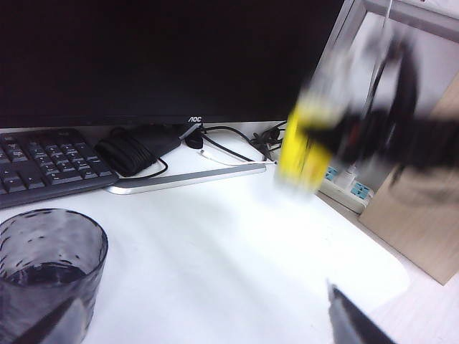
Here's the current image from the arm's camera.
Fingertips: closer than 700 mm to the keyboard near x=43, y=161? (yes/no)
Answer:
Yes.
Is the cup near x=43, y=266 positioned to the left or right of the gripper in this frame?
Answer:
Left.
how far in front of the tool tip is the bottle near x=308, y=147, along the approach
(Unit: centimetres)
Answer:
About 26.1 cm.
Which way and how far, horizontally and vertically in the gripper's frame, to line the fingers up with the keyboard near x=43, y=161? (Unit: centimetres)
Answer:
23.3 cm left, 10.6 cm down.
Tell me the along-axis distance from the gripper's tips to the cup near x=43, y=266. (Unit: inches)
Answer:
About 4.6 in.
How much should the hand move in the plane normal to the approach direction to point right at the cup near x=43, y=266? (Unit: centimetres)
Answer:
13.7 cm left, 10.2 cm down.
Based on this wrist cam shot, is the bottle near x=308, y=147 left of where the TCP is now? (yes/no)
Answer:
No.
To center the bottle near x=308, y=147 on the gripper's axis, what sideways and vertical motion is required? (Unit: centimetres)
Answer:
8.6 cm right, 6.8 cm down.
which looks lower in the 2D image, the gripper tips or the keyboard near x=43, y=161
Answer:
The gripper tips.
